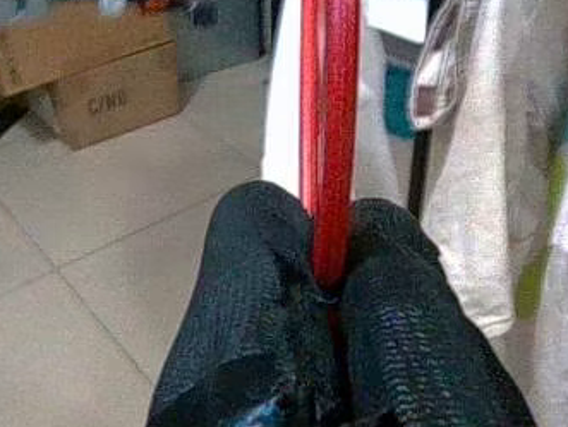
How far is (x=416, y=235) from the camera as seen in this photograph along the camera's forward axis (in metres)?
0.086

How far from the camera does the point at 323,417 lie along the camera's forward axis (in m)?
0.064

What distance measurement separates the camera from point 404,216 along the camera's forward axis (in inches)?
3.49

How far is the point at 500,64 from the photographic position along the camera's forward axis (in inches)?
22.74

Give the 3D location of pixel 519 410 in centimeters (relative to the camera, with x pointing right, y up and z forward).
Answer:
(2.2, -1.9, 6.8)

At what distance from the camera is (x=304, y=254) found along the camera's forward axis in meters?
0.078

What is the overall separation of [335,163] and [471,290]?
585mm

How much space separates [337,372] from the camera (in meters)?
0.068

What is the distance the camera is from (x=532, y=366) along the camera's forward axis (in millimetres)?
713

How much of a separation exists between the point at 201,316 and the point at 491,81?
0.554 meters

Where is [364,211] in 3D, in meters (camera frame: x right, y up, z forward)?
(0.010, 0.000, 0.087)

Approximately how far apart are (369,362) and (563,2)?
0.677 metres

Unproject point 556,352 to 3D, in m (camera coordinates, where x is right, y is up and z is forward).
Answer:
(0.261, -0.133, 0.688)

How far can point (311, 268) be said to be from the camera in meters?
0.077

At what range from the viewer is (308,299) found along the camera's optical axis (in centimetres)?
7.2
